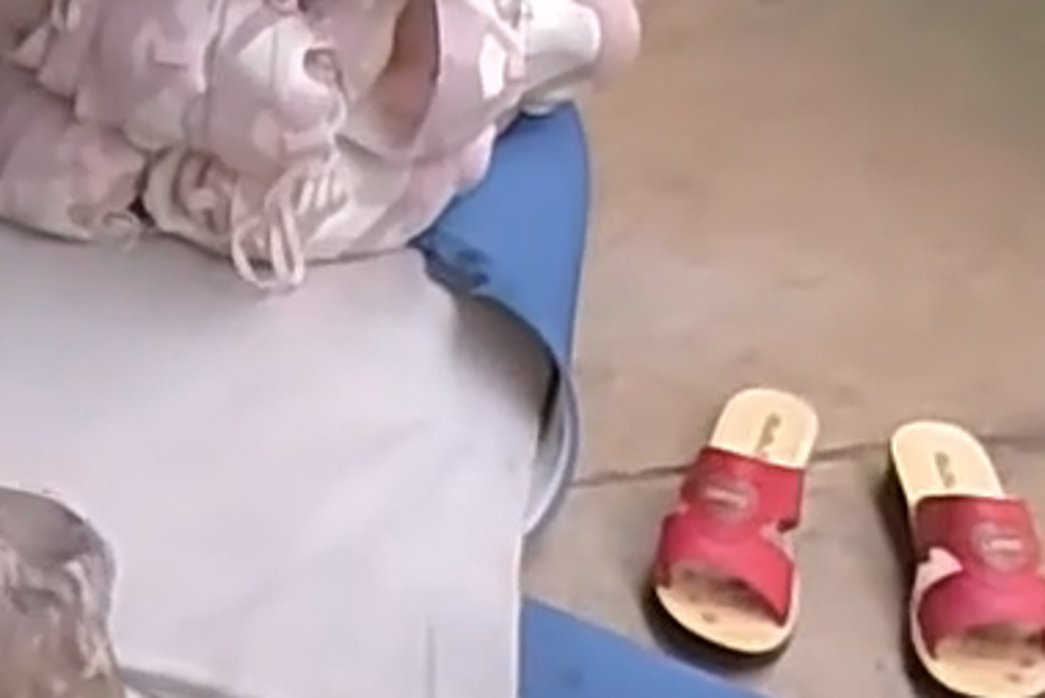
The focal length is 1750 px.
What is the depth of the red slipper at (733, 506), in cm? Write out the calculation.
Edges: (749, 387), (720, 653)
Real span across the view: about 17.0 cm
Span in the image = sqrt((749 - 720)^2 + (653 - 387)^2) = 268 px
Distance = focal length * real span / span in the image = 1750 * 17.0 / 268 = 111.0 cm
